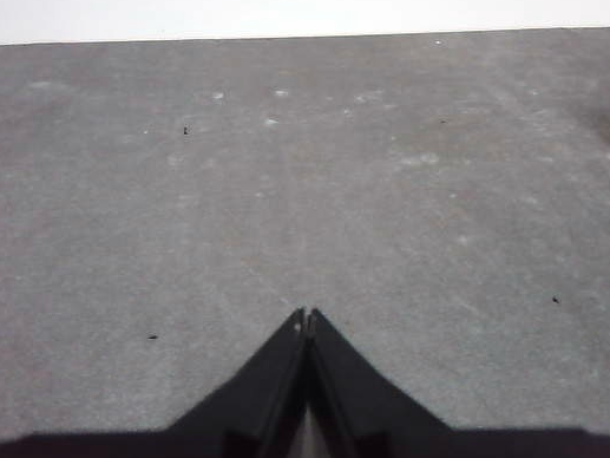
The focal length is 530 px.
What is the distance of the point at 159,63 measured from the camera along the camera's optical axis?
609mm

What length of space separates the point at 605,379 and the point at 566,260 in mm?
92

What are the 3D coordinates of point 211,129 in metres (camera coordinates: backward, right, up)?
(-0.471, -0.082, 0.088)

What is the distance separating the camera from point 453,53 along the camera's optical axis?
650mm

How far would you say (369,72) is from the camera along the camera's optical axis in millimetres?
592

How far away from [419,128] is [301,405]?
39.8 cm

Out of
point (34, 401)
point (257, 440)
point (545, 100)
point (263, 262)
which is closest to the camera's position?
point (257, 440)

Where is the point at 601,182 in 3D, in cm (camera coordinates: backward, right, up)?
(-40.4, 22.3, 3.5)

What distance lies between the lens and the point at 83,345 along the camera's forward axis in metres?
0.27

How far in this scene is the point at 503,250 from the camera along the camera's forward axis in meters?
0.33

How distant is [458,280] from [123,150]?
0.28m

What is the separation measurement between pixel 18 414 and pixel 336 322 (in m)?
0.15

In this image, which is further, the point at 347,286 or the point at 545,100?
the point at 545,100

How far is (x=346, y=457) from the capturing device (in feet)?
0.26

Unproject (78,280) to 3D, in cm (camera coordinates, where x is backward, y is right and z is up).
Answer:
(-30.7, -12.9, -2.9)

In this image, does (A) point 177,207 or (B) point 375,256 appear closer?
(B) point 375,256

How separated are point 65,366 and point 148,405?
49mm

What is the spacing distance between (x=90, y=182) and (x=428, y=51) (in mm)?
443

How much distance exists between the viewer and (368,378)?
0.10m

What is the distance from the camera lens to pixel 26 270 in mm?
313

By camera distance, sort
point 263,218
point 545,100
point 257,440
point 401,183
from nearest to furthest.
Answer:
1. point 257,440
2. point 263,218
3. point 401,183
4. point 545,100

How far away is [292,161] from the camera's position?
426mm
